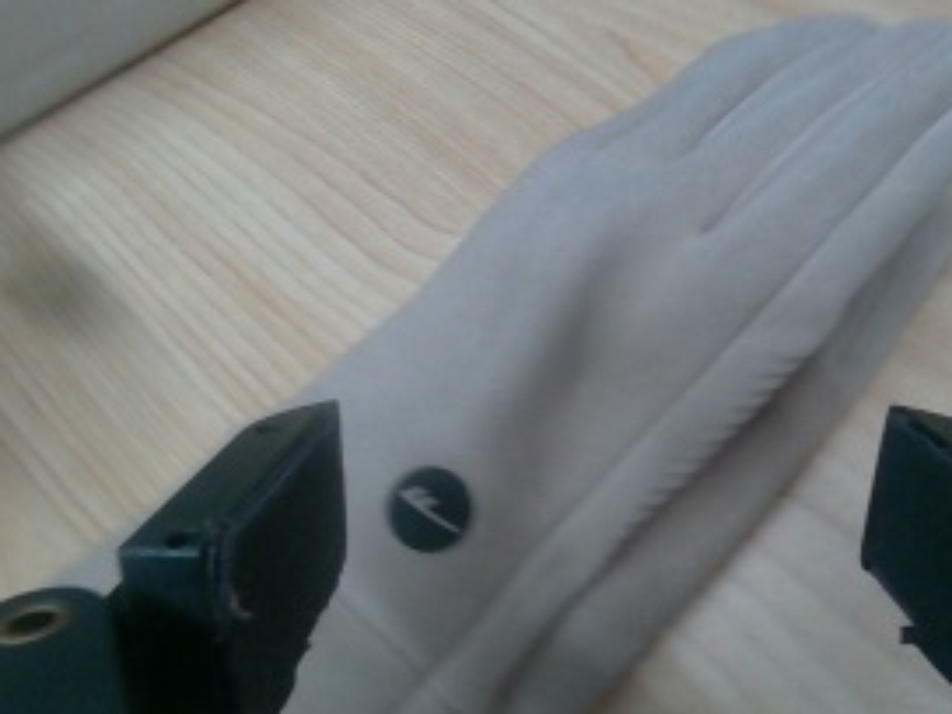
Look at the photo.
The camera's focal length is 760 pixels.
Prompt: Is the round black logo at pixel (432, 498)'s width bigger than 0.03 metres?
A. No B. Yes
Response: A.

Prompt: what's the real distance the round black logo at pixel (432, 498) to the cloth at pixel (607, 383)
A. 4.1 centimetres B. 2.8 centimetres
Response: A.

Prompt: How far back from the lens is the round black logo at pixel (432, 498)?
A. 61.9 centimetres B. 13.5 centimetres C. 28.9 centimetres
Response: B.

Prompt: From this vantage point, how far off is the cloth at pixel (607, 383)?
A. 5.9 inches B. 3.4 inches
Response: A.

